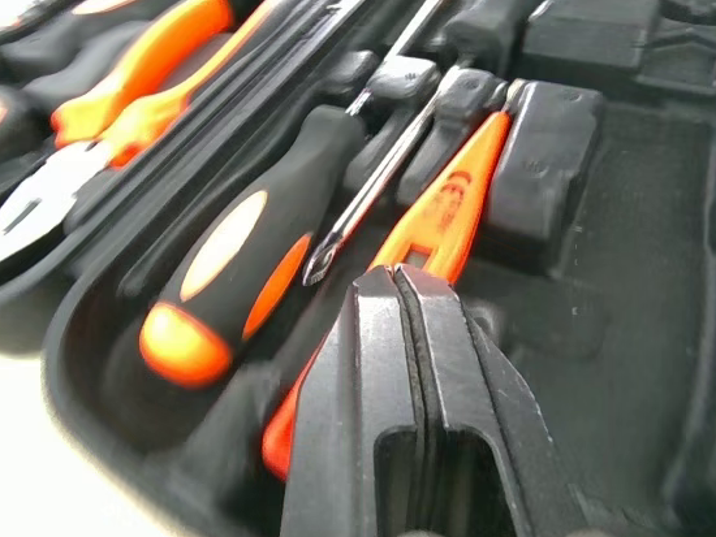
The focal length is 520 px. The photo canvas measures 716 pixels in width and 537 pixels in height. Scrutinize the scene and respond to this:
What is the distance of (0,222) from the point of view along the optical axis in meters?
0.140

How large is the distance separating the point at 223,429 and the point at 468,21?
0.452 ft

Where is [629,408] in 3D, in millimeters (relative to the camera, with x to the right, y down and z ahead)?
(55, 28, 104)

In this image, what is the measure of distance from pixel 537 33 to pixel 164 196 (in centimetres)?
12.3

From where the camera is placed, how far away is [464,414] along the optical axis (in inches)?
2.39

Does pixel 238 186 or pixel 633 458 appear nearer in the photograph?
pixel 633 458

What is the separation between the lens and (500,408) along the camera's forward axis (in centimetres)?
6.3

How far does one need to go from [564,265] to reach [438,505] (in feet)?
0.260

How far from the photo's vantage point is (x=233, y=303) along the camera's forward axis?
11.3cm

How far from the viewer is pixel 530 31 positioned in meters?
0.160

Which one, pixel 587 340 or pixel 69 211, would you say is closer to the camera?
pixel 587 340

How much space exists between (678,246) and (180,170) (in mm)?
127

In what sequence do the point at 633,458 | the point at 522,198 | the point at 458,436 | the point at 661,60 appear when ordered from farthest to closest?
the point at 661,60
the point at 522,198
the point at 633,458
the point at 458,436

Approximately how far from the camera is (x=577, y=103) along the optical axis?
13.2 cm

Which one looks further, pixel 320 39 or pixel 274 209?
pixel 320 39

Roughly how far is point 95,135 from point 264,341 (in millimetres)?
89

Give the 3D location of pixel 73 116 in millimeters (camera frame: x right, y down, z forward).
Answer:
(-89, -48, 158)

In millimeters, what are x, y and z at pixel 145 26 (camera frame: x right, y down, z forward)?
(-78, -89, 184)

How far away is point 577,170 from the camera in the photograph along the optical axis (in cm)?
12.1

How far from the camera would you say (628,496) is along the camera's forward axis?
95mm

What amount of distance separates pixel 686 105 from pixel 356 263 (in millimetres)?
106

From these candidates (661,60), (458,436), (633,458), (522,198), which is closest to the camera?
(458,436)

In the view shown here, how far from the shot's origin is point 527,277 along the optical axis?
0.408 feet
